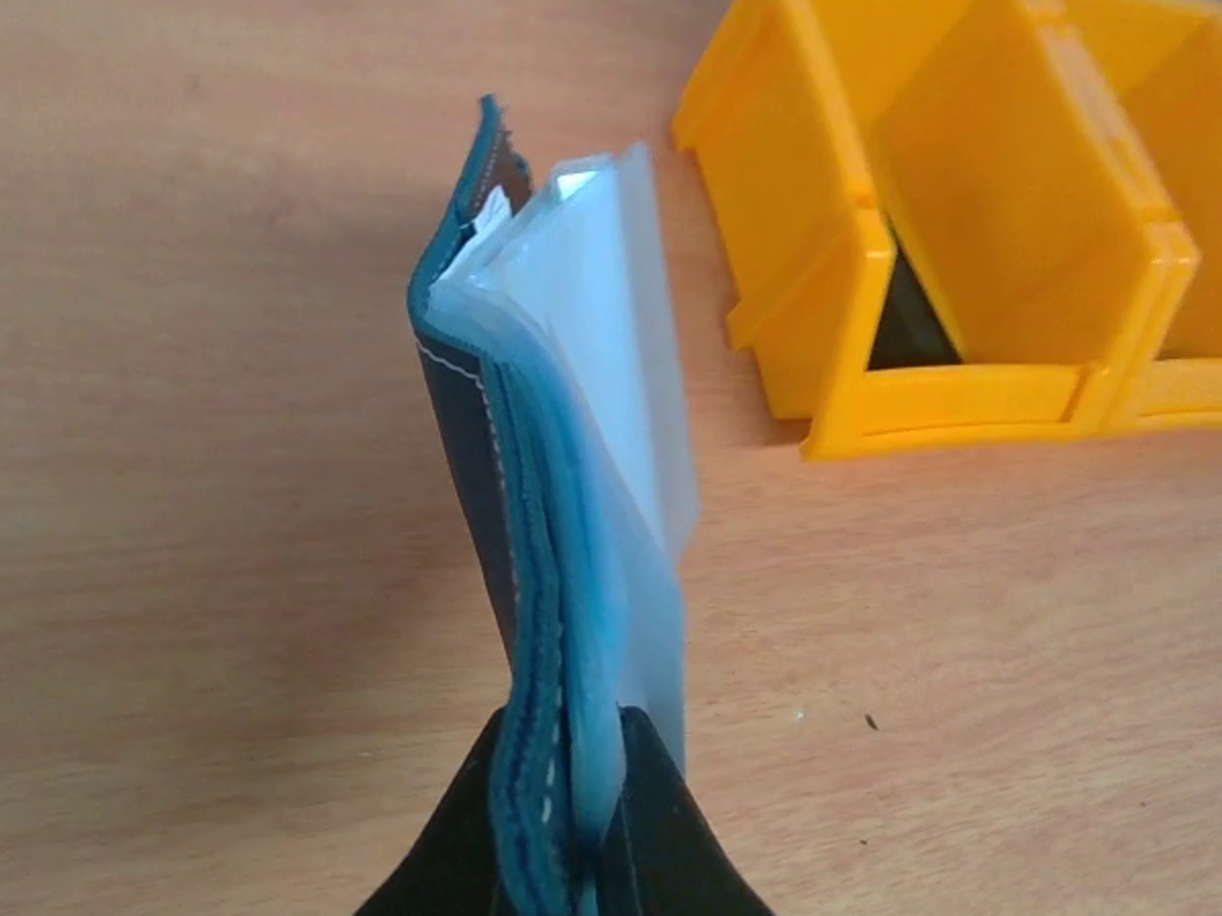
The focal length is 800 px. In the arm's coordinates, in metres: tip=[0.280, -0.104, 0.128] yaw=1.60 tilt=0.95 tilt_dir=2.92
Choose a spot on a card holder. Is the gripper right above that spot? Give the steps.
Card holder: pixel (531, 498)
Spot straight below the gripper: (418, 804)
Gap right in the image ≈ -0.011 m, after correcting for the viewing angle (in raw pixels, the point is right of the landing spot)
Gap up in the image ≈ 0.022 m
Image right, in the arm's axes = (cos(yaw), sin(yaw)) = (cos(1.60), sin(1.60)) = (-0.029, 1.000)
Image up, in the arm's axes = (-sin(yaw), cos(yaw)) = (-1.000, -0.029)
Move = gap right * image right + gap up * image up = -0.011 * (-0.029, 1.000) + 0.022 * (-1.000, -0.029) = (-0.022, -0.012) m
New position = tip + move = (0.280, -0.104) + (-0.022, -0.012) = (0.258, -0.116) m
Distance to move = sqrt((-0.022)^2 + (-0.012)^2) = 0.025 m
Lined up (within 0.02 m)? 0.025 >= 0.02, so no
